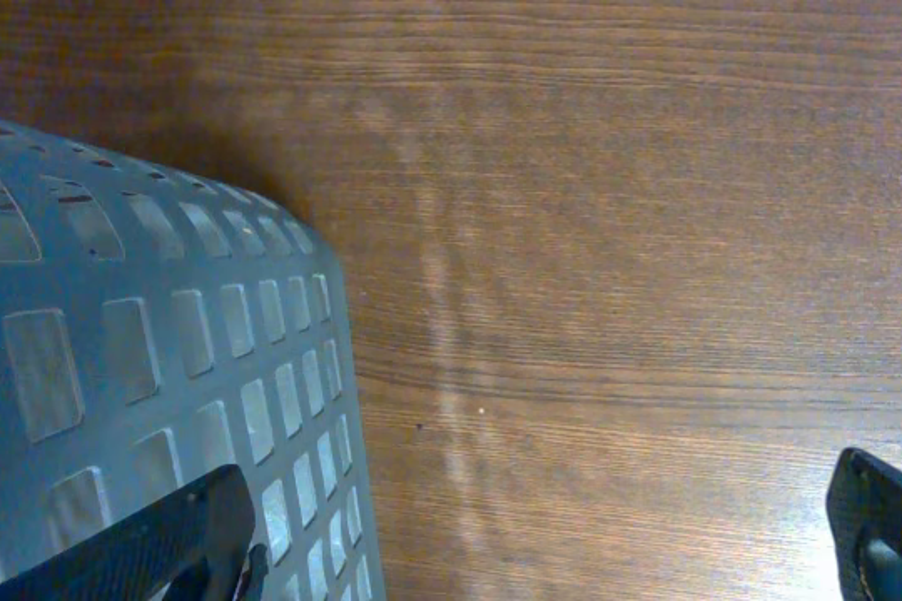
- L/R of the grey perforated basket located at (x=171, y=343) w.r.t. gripper: Left
- the grey perforated basket approach depth from the fingertips: 6.0 centimeters
